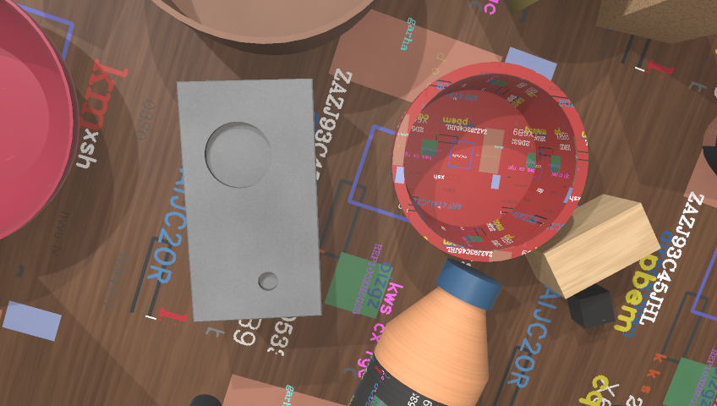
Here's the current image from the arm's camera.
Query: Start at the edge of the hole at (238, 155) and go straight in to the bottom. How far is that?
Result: About 3mm.
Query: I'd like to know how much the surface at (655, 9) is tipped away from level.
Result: About 90 degrees.
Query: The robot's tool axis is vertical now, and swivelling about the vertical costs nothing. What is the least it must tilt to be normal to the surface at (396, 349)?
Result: About 57 degrees.
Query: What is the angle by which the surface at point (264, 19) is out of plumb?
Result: About 90 degrees.
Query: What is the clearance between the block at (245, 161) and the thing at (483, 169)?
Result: About 34mm.
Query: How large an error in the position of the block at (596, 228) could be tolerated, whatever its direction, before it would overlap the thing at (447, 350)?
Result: About 23mm.
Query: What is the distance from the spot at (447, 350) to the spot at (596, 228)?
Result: About 93mm.
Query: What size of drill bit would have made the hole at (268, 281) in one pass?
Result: About 8mm.
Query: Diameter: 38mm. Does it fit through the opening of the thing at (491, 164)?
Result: Yes.
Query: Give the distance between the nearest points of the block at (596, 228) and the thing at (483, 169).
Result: About 7mm.
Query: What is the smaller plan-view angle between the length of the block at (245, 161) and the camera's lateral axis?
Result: About 88 degrees.
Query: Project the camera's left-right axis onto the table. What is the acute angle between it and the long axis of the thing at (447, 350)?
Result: About 65 degrees.
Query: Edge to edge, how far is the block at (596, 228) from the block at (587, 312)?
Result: About 14mm.
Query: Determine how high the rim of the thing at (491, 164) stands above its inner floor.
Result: About 38mm.
